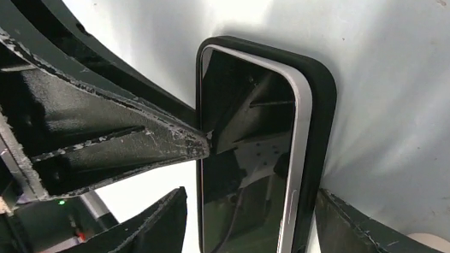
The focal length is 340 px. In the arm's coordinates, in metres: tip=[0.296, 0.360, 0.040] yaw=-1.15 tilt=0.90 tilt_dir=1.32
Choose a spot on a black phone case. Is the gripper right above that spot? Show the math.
Black phone case: pixel (318, 120)
Where the gripper would land: (260, 188)
Gap right in the image ≈ 0.024 m
Gap up in the image ≈ 0.035 m
Image right, in the arm's axes = (cos(yaw), sin(yaw)) = (cos(-1.15), sin(-1.15)) = (0.408, -0.913)
Image up, in the arm's axes = (-sin(yaw), cos(yaw)) = (0.913, 0.408)
Move = gap right · image right + gap up · image up = 0.024 · (0.408, -0.913) + 0.035 · (0.913, 0.408) = (0.042, -0.008) m
Target = tip + move = (0.296, 0.360) + (0.042, -0.008) = (0.338, 0.352) m
Distance to move = √(0.042² + (-0.008)²) = 0.043 m
Lined up (within 0.02 m)? 0.043 ≥ 0.02, so no
